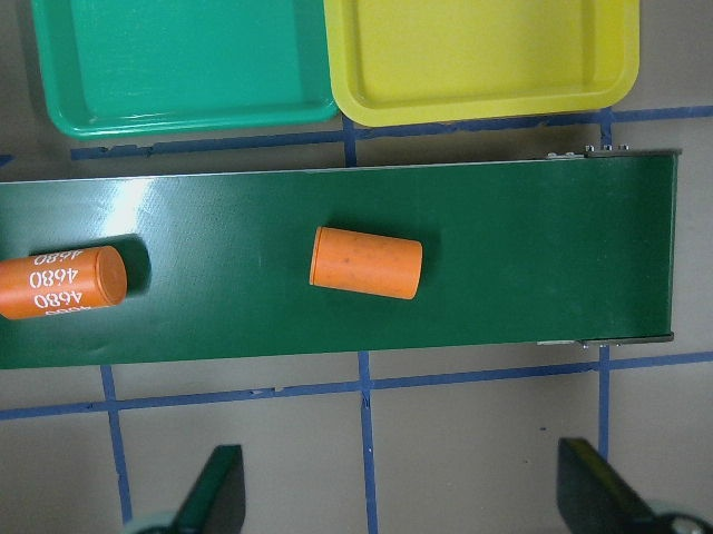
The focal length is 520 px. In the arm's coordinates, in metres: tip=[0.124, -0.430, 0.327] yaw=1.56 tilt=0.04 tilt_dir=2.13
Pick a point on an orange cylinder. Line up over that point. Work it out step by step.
Orange cylinder: at (358, 261)
Spot straight below the gripper: (363, 309)
Gap right in the picture ≈ -0.003 m
Gap up in the picture ≈ 0.041 m
Picture right, in the arm's axes = (cos(yaw), sin(yaw)) = (cos(1.56), sin(1.56)) = (0.011, 1.000)
Picture up, in the arm's axes = (-sin(yaw), cos(yaw)) = (-1.000, 0.011)
Move = gap right · picture right + gap up · picture up = -0.003 · (0.011, 1.000) + 0.041 · (-1.000, 0.011) = (-0.041, -0.003) m
New position = tip + move = (0.124, -0.430) + (-0.041, -0.003) = (0.083, -0.433) m
Distance to move = √((-0.041)² + (-0.003)²) = 0.041 m
Already lined up (within 0.02 m)? 0.041 ≥ 0.02, so no
